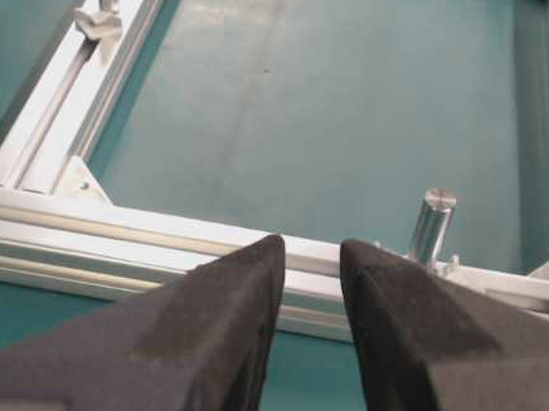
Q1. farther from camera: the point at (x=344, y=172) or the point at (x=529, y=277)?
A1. point at (x=344, y=172)

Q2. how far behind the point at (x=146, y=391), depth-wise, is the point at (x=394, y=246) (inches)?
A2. 12.3

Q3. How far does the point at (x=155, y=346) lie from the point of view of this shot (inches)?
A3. 3.3

